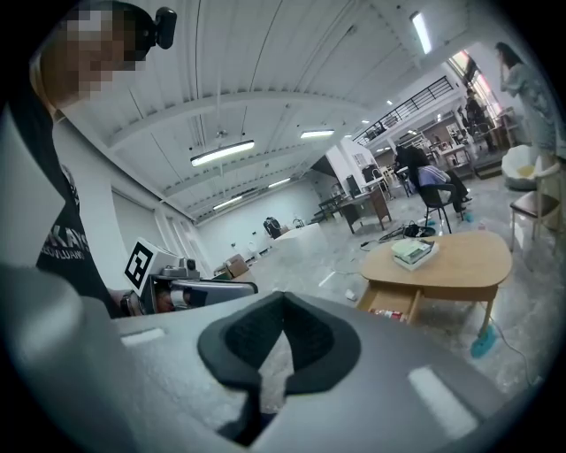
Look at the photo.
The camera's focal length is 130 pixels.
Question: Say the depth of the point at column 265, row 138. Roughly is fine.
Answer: Maybe 282 centimeters.

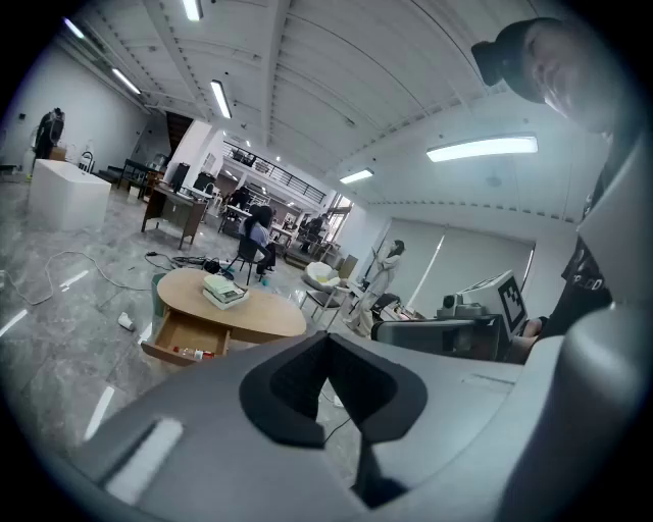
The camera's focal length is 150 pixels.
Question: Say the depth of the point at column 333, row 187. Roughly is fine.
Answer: Maybe 462 centimeters.

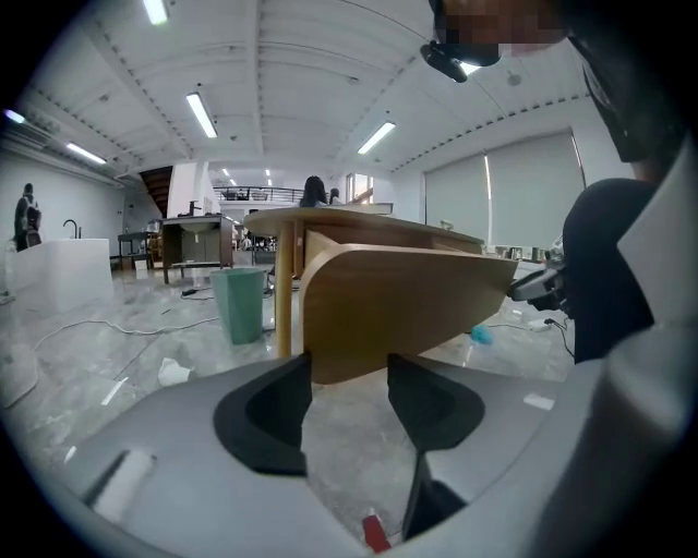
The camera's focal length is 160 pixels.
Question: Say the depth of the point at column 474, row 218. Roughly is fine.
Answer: Maybe 286 centimeters.

